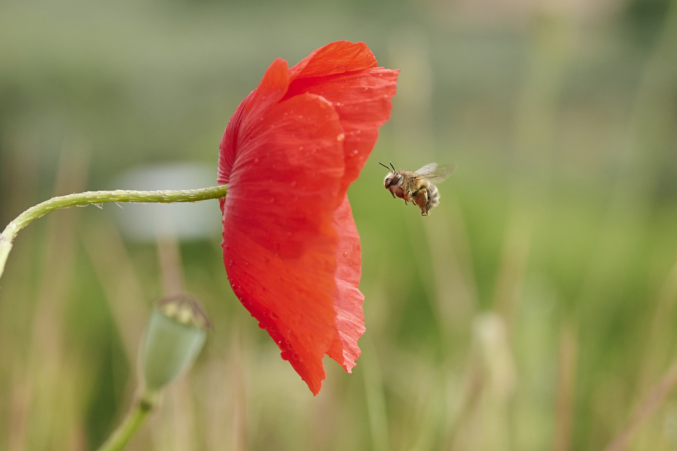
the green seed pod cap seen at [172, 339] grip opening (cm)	1.0
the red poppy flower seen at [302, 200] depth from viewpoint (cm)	16.3
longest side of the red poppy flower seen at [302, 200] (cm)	5.7
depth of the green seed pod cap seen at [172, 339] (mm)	179
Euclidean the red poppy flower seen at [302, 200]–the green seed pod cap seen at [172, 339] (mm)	38
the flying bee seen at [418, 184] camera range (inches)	9.4
